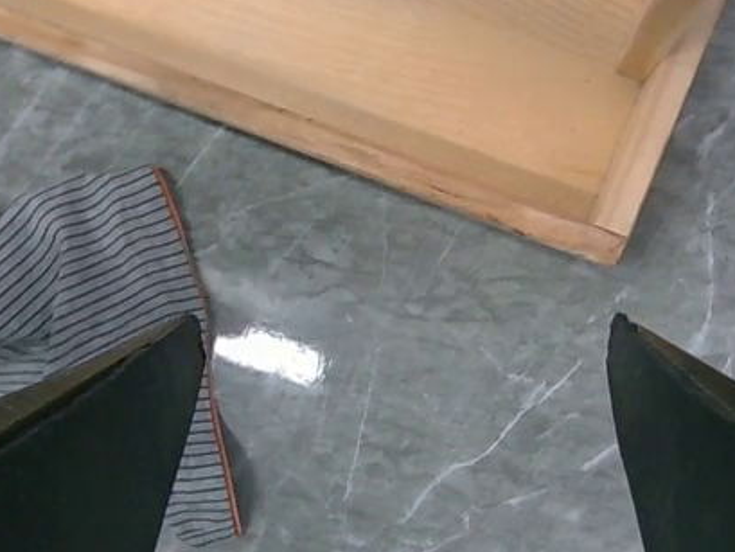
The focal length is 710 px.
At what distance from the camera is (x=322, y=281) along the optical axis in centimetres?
39.7

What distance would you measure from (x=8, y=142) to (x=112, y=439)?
1.247ft

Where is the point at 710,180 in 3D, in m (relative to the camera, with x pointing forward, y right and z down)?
(0.350, 0.178, -0.049)

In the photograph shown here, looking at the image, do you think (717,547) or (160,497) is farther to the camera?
(160,497)

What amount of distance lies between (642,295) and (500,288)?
0.244 ft

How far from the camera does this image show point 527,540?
0.382 meters

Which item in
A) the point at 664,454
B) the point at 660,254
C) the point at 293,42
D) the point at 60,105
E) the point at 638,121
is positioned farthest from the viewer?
the point at 60,105

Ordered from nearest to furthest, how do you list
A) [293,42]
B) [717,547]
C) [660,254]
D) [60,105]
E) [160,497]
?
[717,547] → [160,497] → [660,254] → [293,42] → [60,105]

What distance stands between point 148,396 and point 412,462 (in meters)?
0.286

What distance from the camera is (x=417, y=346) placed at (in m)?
0.388

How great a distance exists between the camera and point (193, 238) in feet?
1.354

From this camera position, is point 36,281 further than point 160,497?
Yes

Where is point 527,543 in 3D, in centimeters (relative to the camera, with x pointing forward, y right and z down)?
(38.2, 8.7, 14.5)

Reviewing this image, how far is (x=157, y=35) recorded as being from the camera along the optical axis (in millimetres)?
403

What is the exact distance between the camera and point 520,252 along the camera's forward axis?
14.69 inches

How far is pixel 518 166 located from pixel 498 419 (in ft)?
0.448

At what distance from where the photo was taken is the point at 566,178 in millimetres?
359

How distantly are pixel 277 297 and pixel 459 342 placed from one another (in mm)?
105

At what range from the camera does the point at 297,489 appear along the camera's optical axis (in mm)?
408

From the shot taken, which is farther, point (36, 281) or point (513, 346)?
point (36, 281)

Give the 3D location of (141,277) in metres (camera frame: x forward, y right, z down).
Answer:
(0.420, -0.130, 0.001)

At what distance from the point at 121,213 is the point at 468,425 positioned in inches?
9.13

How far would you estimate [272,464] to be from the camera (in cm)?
41.0
